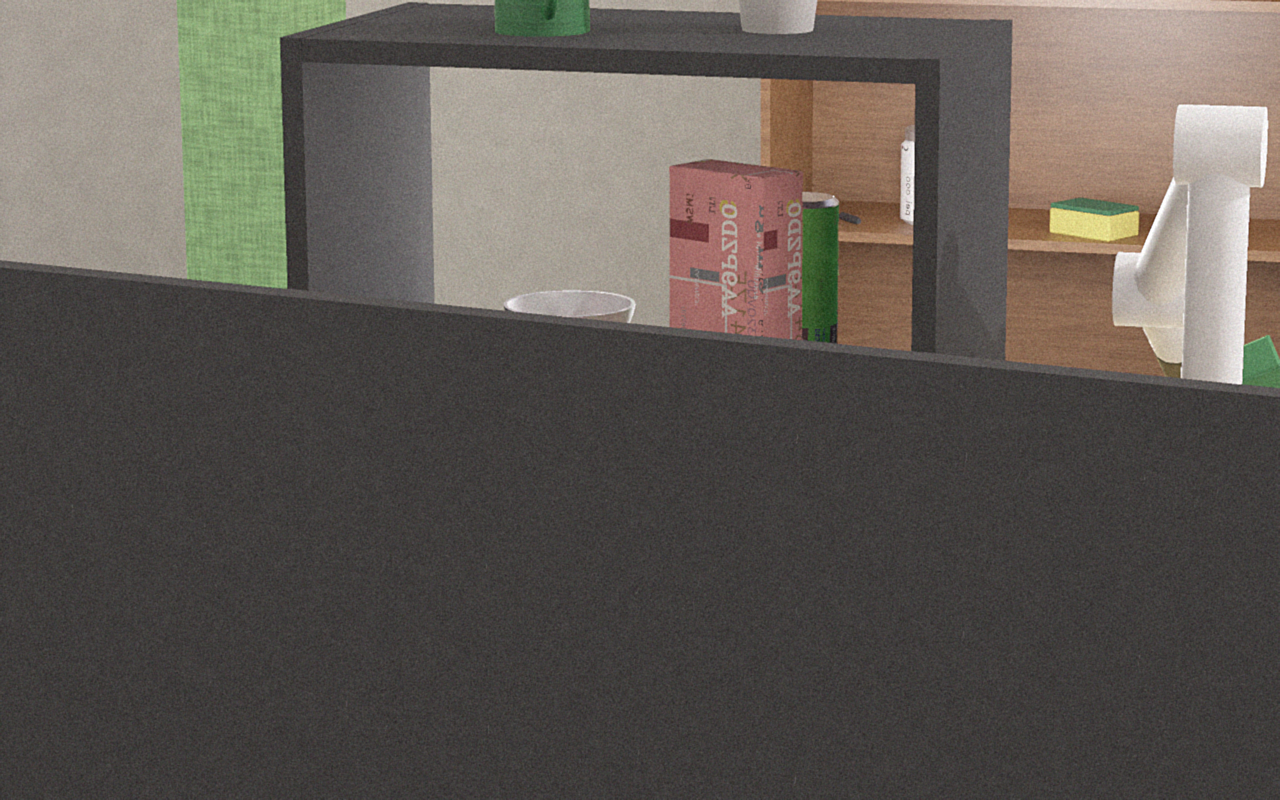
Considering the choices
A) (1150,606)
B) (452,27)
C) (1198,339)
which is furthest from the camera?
(452,27)

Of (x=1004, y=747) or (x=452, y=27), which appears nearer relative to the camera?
(x=1004, y=747)

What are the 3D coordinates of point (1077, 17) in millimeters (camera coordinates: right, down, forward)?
(525, -459, 3813)

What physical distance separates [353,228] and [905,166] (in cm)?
140.0

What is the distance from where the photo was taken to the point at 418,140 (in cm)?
259.5

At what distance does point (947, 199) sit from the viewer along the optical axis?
226.7cm

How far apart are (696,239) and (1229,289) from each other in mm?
389

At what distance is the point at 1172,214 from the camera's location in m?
2.321

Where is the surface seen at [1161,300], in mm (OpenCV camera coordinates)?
(398, -76, 2424)

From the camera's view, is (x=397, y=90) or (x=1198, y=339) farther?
(x=397, y=90)

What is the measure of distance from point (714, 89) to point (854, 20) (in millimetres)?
2850

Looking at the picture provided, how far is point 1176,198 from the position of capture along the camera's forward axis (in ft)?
7.557

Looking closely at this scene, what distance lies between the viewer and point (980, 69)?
234.8cm

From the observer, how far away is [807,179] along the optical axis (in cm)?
392.7

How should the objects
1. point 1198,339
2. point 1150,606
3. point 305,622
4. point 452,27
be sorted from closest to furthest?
point 1150,606
point 305,622
point 1198,339
point 452,27

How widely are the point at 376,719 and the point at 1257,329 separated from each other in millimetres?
2122

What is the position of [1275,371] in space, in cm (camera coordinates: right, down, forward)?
(50.7, -2.3, 253.7)

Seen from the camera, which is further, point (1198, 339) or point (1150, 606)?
point (1198, 339)

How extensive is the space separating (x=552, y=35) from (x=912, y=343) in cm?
36.1

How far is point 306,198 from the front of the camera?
7.827 feet

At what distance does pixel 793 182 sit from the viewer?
7.600 feet

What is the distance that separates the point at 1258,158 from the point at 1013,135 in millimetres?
1654

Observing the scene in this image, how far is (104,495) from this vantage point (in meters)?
1.996
